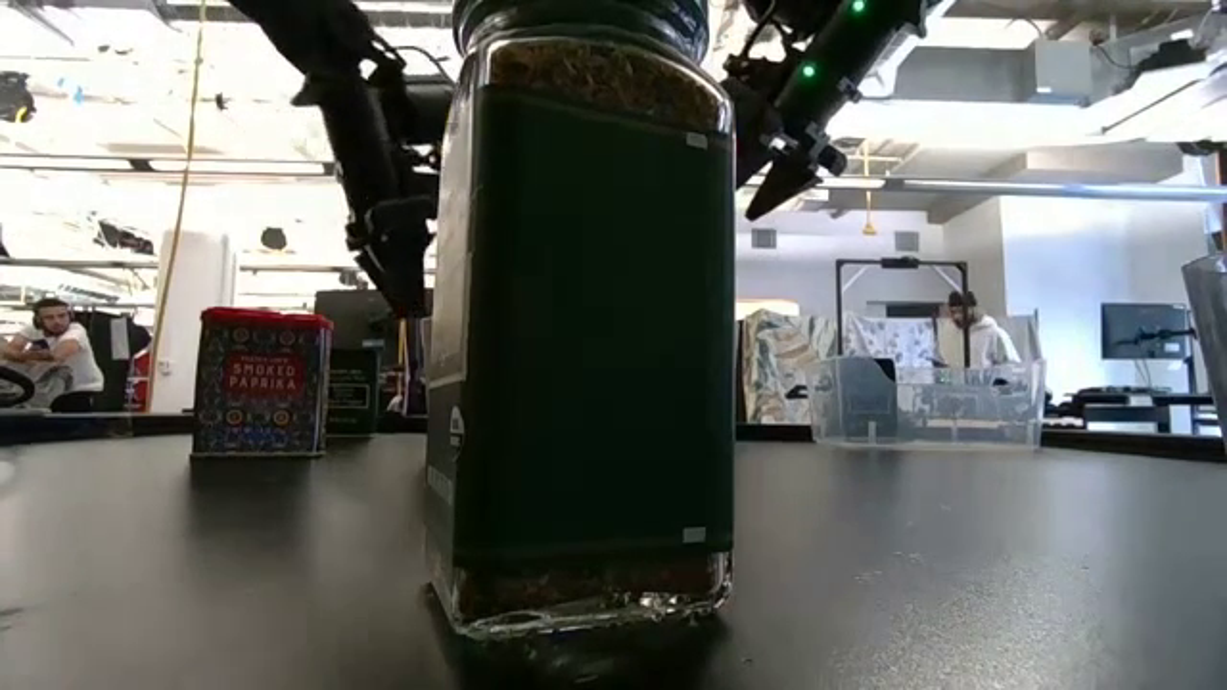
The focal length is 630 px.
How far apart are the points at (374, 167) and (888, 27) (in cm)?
44.7
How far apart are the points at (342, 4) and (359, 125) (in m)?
0.099
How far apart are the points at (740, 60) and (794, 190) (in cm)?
13.1
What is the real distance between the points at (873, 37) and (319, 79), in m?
0.465
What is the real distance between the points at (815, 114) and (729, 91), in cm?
8.7
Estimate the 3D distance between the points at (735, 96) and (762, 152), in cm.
5.1
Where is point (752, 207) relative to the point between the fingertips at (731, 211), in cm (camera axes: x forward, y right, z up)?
2.4, 2.6, 0.9
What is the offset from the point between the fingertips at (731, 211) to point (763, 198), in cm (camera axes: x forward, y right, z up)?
1.7, 3.6, 1.7
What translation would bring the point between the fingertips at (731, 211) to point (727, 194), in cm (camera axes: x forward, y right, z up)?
-4.2, -1.1, 0.7
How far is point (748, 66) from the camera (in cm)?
55.4
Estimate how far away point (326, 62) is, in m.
0.542
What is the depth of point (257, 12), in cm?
52.4
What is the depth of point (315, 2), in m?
0.523
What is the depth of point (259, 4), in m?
0.514
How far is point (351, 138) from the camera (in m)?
0.546
